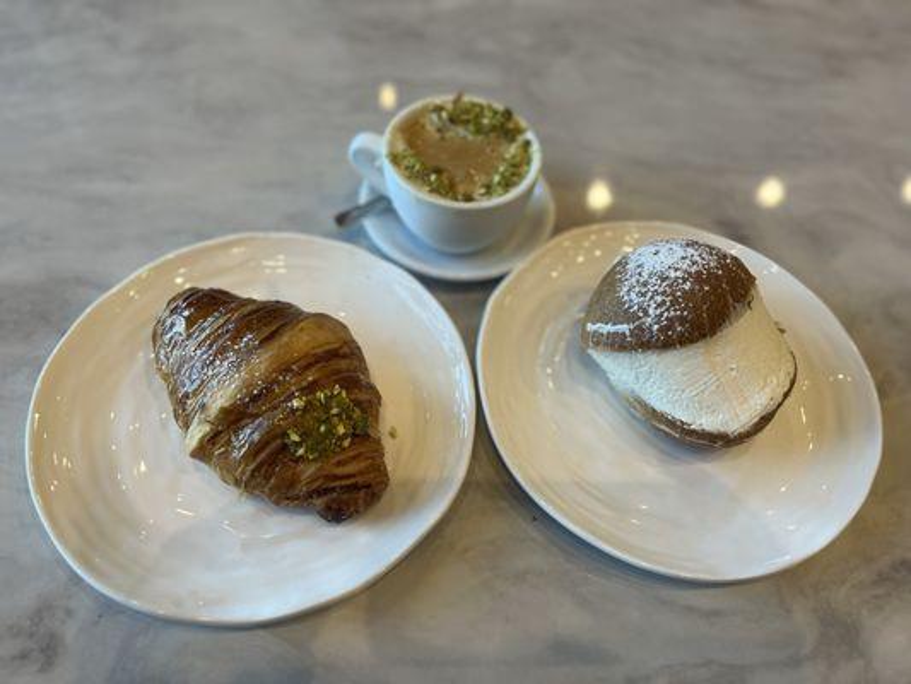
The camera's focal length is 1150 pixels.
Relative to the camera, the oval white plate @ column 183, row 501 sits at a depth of 554 mm.
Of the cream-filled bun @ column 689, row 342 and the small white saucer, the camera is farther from the small white saucer.
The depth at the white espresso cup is 609 mm.
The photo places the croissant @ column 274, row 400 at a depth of 537 mm.
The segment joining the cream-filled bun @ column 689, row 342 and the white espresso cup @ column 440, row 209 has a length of 151 mm.
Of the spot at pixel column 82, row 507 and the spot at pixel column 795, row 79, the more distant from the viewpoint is the spot at pixel column 795, row 79.
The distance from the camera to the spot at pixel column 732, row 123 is 772 mm.
